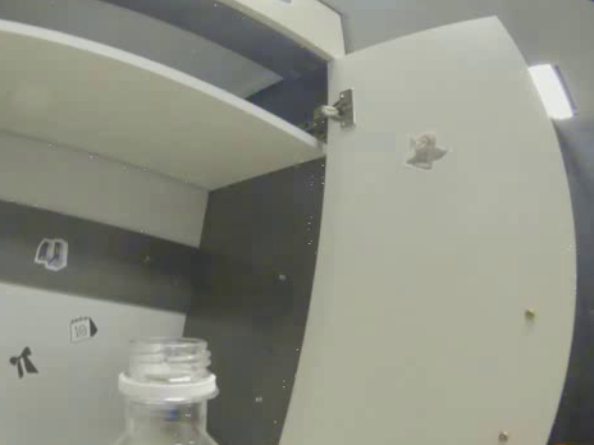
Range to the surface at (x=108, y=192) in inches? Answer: Approximately 15.8 inches.
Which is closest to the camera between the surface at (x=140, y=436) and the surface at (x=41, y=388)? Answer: The surface at (x=140, y=436).
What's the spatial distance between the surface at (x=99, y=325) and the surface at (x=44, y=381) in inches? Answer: Approximately 3.6 inches.
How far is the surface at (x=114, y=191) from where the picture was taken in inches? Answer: Approximately 16.0 inches.
